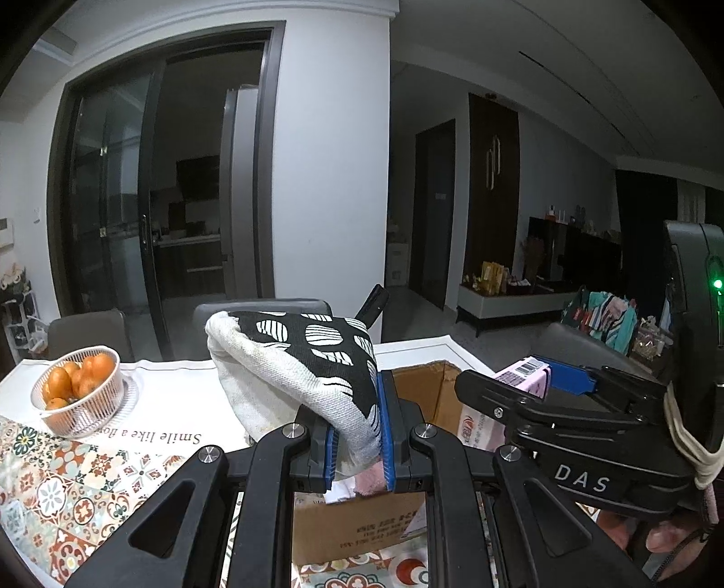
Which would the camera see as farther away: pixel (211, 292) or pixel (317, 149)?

pixel (211, 292)

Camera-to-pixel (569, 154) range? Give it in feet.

7.7 feet

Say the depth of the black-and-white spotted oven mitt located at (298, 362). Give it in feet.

0.3 feet

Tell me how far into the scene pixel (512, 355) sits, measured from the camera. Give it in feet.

6.6 feet

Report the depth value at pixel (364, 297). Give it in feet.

5.0 feet

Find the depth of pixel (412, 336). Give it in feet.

7.8 feet

